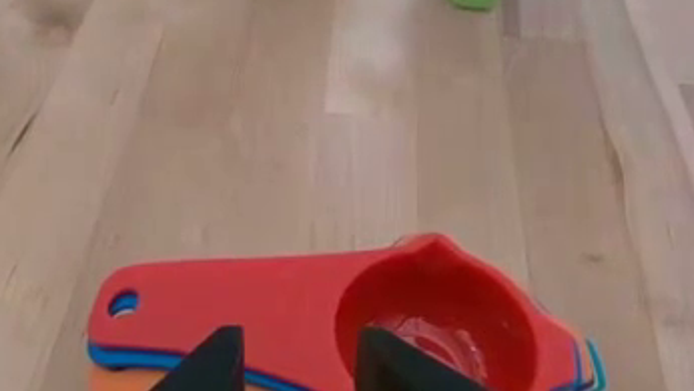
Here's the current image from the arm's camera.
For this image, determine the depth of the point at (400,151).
Close to 0.327 m.
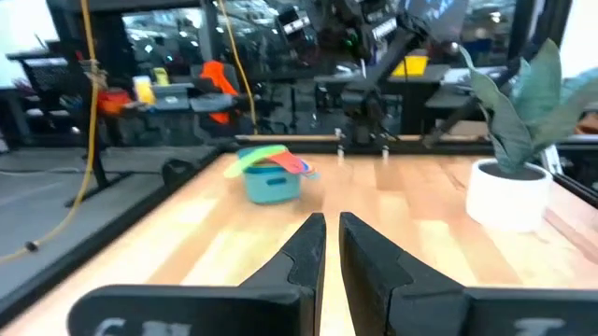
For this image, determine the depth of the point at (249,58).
Close to 3.219 m.
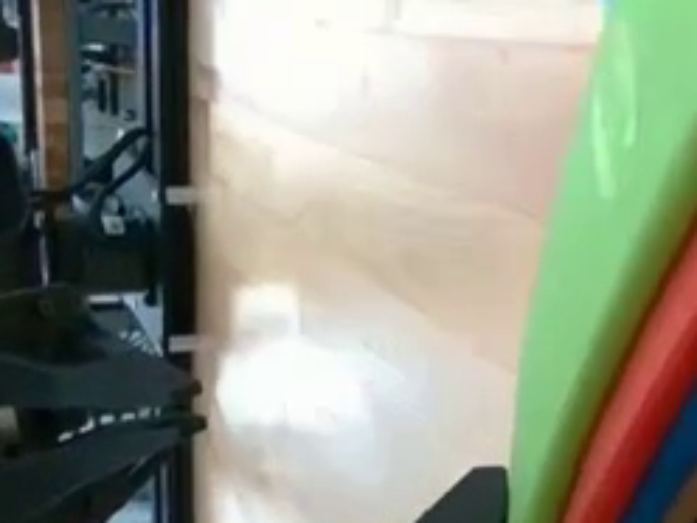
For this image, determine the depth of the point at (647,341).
Close to 0.064 m.
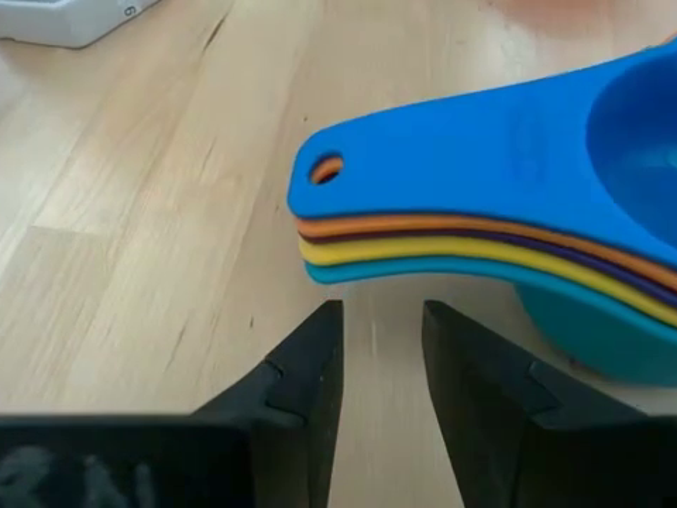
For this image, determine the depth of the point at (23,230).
Close to 0.192 m.
